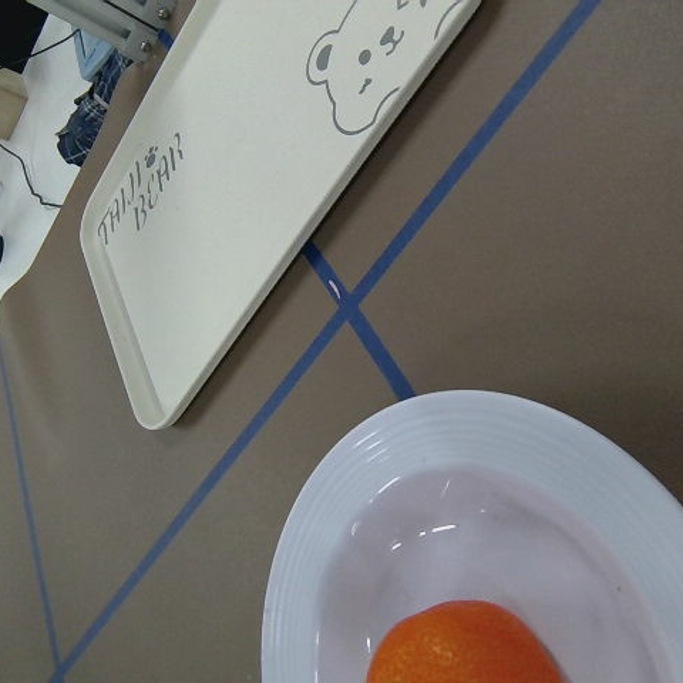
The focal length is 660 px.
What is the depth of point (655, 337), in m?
0.250
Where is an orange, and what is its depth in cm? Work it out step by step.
Location: (460, 641)
Endpoints: (382, 641), (538, 641)
Size in pixels = 538 − 382 = 156 px
Actual size ≈ 5.8 cm
Depth = focal length × actual size ÷ size in pixels = 660 × 5.8 ÷ 156 = 24.5 cm
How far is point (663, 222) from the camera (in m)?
0.255
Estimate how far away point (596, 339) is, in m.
0.265
